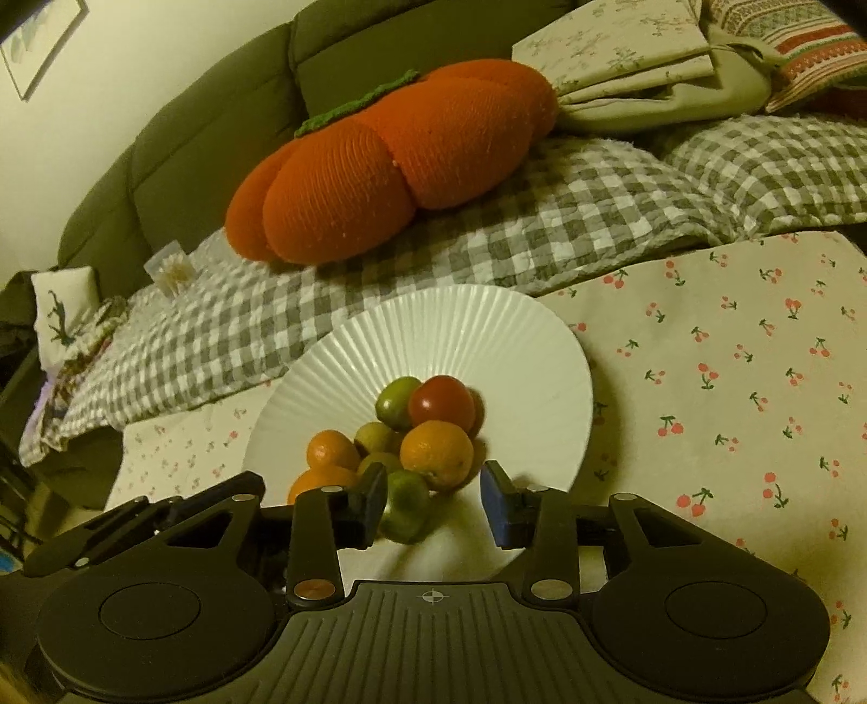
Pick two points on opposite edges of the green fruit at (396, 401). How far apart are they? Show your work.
Actual size ≈ 3.1 cm
Opposite edges: (390, 427), (402, 377)
Apparent size = √((402 − 390)² + (427 − 377)²) = 51 px
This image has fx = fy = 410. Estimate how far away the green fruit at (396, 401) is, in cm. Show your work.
Depth = focal length × actual size / apparent size = 410 × 3.1 / 51 = 24.9 cm
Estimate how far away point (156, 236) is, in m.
0.84
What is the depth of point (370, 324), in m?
0.28
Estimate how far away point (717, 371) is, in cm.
18.6
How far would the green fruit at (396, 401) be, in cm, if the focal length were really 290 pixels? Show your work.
Depth = focal length × actual size / apparent size = 290 × 3.1 / 51 = 17.6 cm
